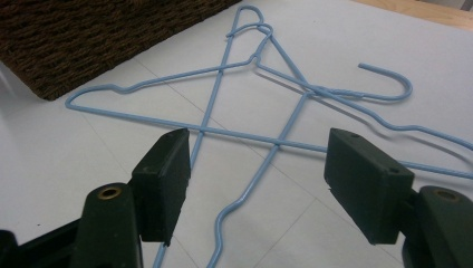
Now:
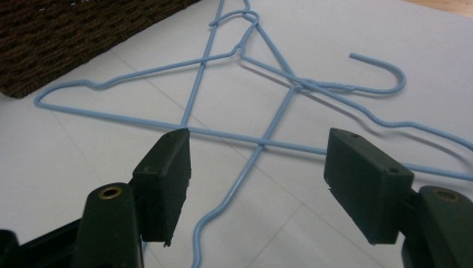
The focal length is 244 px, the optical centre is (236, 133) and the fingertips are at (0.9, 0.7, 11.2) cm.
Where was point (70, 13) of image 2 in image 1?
[101, 24]
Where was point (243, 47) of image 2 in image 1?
[258, 56]
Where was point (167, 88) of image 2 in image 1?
[188, 93]
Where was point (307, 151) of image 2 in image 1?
[320, 151]
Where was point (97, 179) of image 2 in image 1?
[124, 173]
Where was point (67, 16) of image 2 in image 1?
[98, 26]
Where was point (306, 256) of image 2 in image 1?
[320, 245]
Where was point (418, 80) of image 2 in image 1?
[424, 88]
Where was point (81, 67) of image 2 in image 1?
[108, 73]
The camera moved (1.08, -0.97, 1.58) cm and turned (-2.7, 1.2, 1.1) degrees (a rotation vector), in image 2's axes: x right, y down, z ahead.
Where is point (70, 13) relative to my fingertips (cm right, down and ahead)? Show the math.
Same point in image 1: (101, 24)
Lens distortion: small
With the camera's turn undone = (101, 24) rotated by (2.7, -1.2, -1.1) degrees = (89, 11)
Disparity in x = 89 - 70 = 19 px
Pixels from centre = 89 - 236 = -147 px
Depth = (focal length · move right - pixels from centre · move ahead) / disparity = (244 · 1.08 - (-147) · 1.58) / 19 = (263.52 - (-232.26)) / 19 = 495.78 / 19 = 26.1 cm
Right of the camera ≈ -17.9 cm
Down from the camera ≈ -13.0 cm
From the fingertips = (right, down, depth) - fingertips = (-17.9, -13.0, 26.1) - (0.9, 0.7, 11.2) = (-18.8, -13.7, 14.9) cm
Between the fingers? no
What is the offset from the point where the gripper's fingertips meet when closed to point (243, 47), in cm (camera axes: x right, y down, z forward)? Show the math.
Same point in image 1: (258, 56)
Lens distortion: small
With the camera's turn undone = (258, 56) rotated by (2.7, -1.2, -1.1) degrees = (252, 43)
Disparity in x = 252 - 243 = 9 px, too small to triangulate
Depth by eye ≈ 27.0 cm
Right of the camera = (x - centre x) · depth / focal length = (243 - 236) · 27.0 / 244 = 0.8 cm
Down from the camera = (y - centre y) · depth / focal length = (47 - 133) · 27.0 / 244 = -9.5 cm
From the fingertips = (right, down, depth) - fingertips = (0.8, -9.5, 27.0) - (0.9, 0.7, 11.2) = (-0.1, -10.2, 15.8) cm
Between the fingers? no
